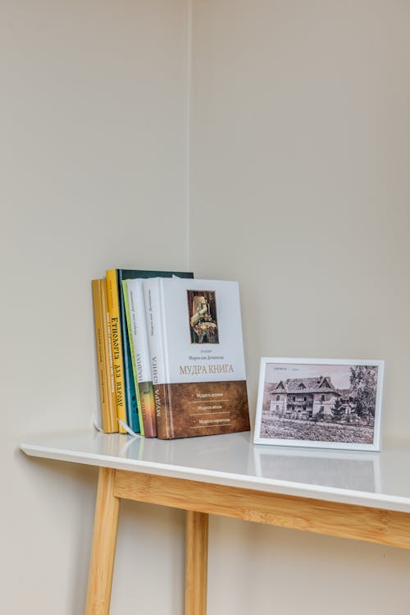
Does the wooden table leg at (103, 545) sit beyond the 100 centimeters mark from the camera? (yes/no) yes
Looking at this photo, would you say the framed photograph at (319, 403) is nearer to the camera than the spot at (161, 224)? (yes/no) yes
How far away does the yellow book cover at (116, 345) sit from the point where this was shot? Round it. 156 centimeters
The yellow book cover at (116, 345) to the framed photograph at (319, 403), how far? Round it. 31 centimeters
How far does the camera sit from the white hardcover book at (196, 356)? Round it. 156 centimeters
